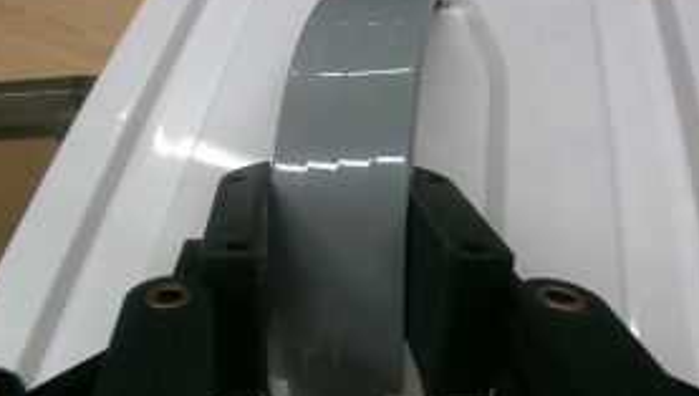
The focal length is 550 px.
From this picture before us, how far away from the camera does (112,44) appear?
41.2cm

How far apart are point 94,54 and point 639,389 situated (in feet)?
1.42

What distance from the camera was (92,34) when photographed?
1.373 feet

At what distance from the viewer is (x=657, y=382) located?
0.06 m

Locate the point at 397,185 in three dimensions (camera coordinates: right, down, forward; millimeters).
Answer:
(7, -2, 90)

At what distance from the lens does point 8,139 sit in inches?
8.60

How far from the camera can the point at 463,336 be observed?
3.07 inches

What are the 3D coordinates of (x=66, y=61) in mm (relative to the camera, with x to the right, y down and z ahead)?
(-218, -106, 398)

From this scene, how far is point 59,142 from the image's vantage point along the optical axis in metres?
0.22

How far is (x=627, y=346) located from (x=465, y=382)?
0.073 ft

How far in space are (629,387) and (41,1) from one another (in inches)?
20.54

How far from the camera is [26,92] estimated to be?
0.666ft

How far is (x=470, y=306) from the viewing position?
3.02 inches

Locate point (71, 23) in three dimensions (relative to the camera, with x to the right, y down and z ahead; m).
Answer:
(-0.230, -0.145, 0.425)

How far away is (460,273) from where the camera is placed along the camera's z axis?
7.5 cm
